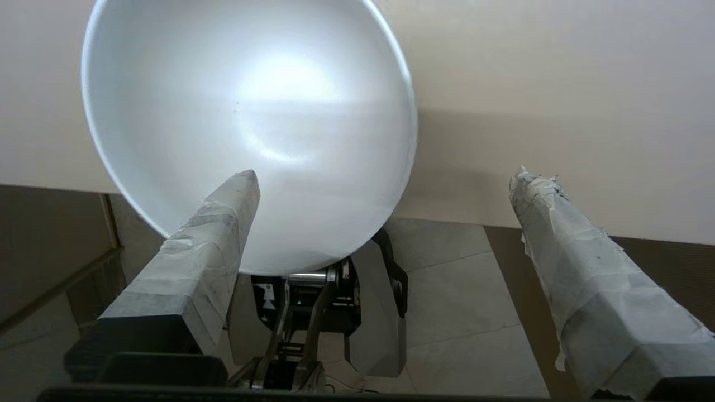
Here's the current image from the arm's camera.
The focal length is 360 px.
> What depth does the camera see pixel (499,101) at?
Roughly 6.4in from the viewpoint.
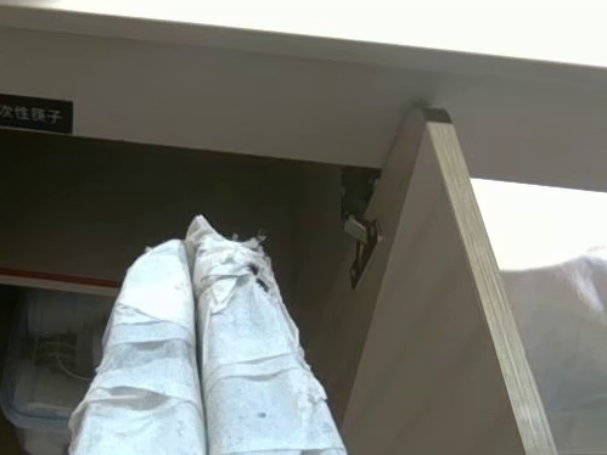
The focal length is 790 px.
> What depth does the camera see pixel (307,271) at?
Roughly 30.4in from the viewpoint.
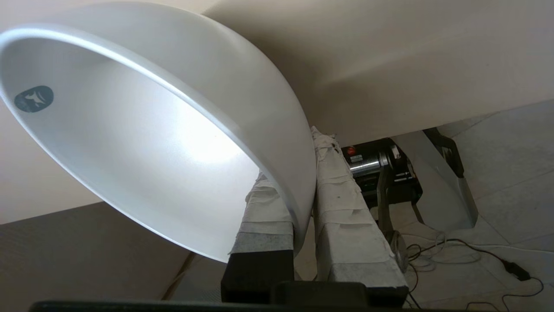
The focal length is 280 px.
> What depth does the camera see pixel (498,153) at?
Roughly 42.7in from the viewpoint.
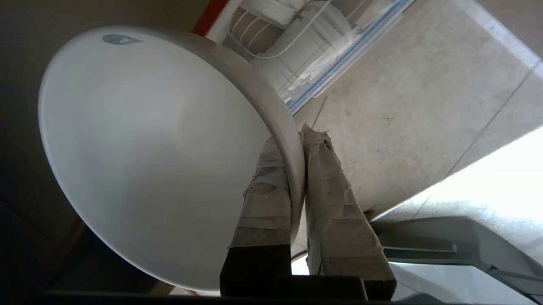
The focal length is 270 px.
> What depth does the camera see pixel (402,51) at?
Roughly 23.0in from the viewpoint.
